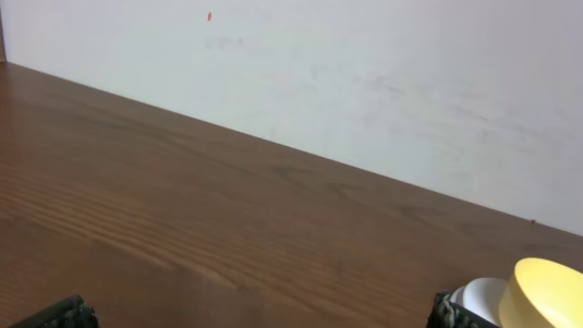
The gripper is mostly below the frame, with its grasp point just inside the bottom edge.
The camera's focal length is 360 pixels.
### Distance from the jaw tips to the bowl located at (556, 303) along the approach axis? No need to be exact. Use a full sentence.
The gripper's remaining advance to be level with the bowl located at (556, 303) is 7 inches.

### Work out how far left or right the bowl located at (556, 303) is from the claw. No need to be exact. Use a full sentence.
The lateral offset of the bowl located at (556, 303) from the gripper fingertips is 11 inches to the right.

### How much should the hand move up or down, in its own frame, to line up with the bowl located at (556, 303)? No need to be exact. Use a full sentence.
The up/down offset of the bowl located at (556, 303) from the tool axis, in the gripper's own frame, is 6 inches down.

